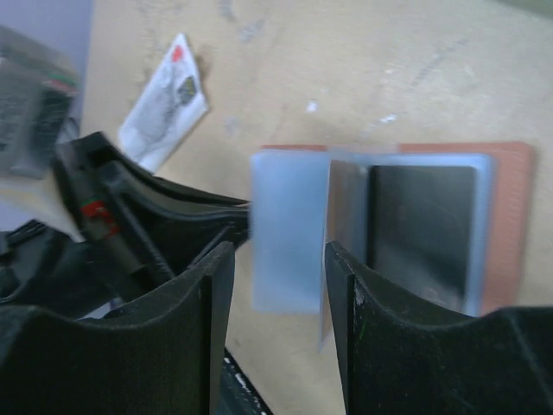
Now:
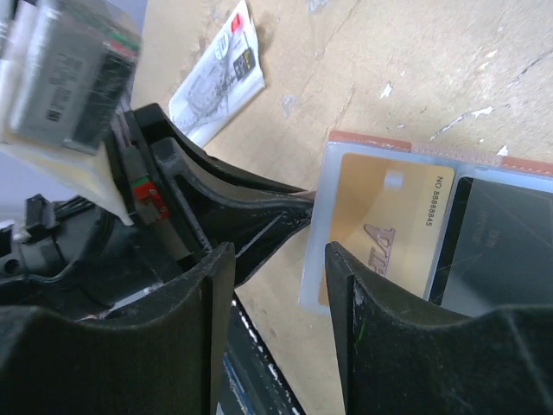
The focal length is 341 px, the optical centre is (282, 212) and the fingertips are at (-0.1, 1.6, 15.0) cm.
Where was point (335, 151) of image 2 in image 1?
[260, 160]
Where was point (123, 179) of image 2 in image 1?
[72, 200]
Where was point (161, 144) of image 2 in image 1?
[106, 167]
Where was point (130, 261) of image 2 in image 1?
[85, 277]
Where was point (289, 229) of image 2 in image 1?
[238, 238]
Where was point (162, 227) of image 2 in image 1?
[113, 242]
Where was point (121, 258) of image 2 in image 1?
[75, 275]
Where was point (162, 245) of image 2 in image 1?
[114, 259]
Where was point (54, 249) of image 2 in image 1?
[7, 273]
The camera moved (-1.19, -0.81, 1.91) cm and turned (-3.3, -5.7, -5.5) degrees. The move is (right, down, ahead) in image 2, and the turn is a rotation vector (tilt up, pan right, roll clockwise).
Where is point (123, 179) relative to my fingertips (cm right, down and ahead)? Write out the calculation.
Match in image 1: (72, 200)
Lens distortion: small
Corrected for the turn = (72, 200) rotated by (3.3, 5.7, 5.5) degrees = (118, 164)
Shift in y = 164 - 179 = -15 px
Pixels from centre = 164 - 212 = -48 px
Depth = (focal length * move down - pixels from centre * move ahead) / shift = (341 * (-0.81) - (-48) * 1.91) / (-15) = (-276.21 - (-91.68)) / (-15) = -184.53 / (-15) = 12.3 cm
Right of the camera = (x - centre x) * depth / focal length = (123 - 282) * 12.3 / 341 = -5.7 cm
Down from the camera = (y - centre y) * depth / focal length = (179 - 212) * 12.3 / 341 = -1.2 cm
Offset = (right, down, depth) - fingertips = (-5.7, -1.2, 12.3) - (-0.1, 1.6, 15.0) = (-5.6, -2.8, -2.7) cm
Between the fingers? no
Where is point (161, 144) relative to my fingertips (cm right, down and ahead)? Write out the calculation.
Match in image 1: (106, 167)
Lens distortion: small, but the point shifts too little to triangulate reliably
Estimated depth: about 14.0 cm
Right of the camera = (x - centre x) * depth / focal length = (161 - 282) * 14.0 / 341 = -5.0 cm
Down from the camera = (y - centre y) * depth / focal length = (144 - 212) * 14.0 / 341 = -2.8 cm
Offset = (right, down, depth) - fingertips = (-5.0, -2.8, 14.0) - (-0.1, 1.6, 15.0) = (-4.9, -4.4, -1.0) cm
Between the fingers? no
